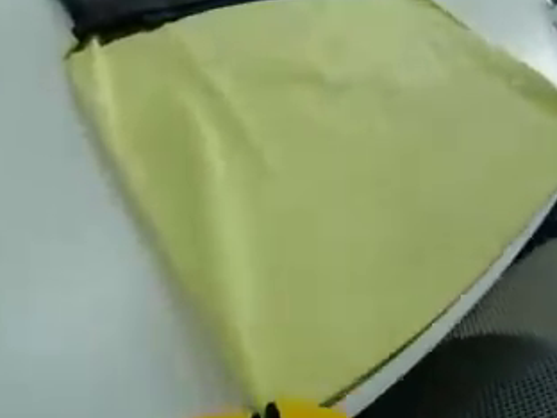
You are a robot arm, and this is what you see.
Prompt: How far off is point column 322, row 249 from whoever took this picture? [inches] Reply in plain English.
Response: 7.2 inches.

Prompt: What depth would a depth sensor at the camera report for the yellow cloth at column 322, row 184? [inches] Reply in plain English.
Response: Maybe 7.9 inches.

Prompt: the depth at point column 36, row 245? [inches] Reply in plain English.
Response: Roughly 5.9 inches.

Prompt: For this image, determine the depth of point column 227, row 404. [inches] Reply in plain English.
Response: Around 5.6 inches.

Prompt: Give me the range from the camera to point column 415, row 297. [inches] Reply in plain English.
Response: Maybe 7.3 inches.

